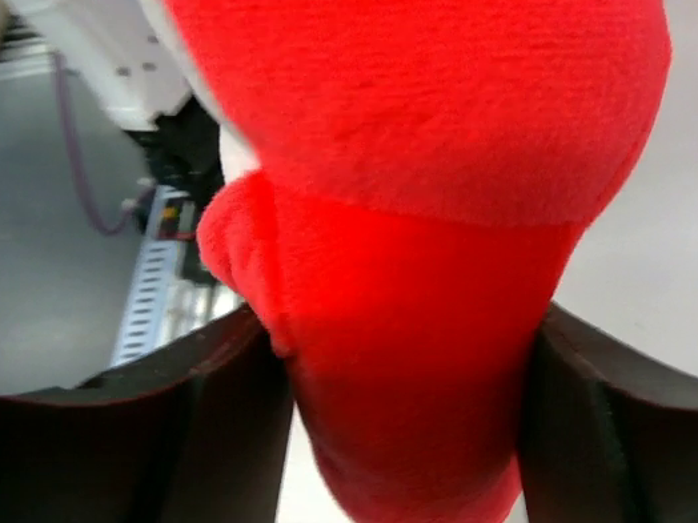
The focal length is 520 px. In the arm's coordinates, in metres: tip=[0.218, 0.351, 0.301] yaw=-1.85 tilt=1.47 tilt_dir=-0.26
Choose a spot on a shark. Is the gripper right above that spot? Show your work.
Shark: pixel (414, 88)
Spot straight below the gripper: (401, 281)
Gap right in the image ≈ 0.013 m
Gap up in the image ≈ -0.012 m (measured parallel to the ground, though from here the point appears above the landing spot)
Image right, in the arm's axes = (cos(yaw), sin(yaw)) = (cos(-1.85), sin(-1.85)) = (-0.276, -0.961)
Image up, in the arm's axes = (-sin(yaw), cos(yaw)) = (0.961, -0.276)
Move = gap right × image right + gap up × image up = 0.013 × (-0.276, -0.961) + (-0.012) × (0.961, -0.276) = (-0.015, -0.009) m
New position = tip + move = (0.218, 0.351) + (-0.015, -0.009) = (0.203, 0.342) m
Length of the move = √((-0.015)² + (-0.009)²) = 0.017 m
Lined up (within 0.02 m)? 0.017 < 0.02, so yes
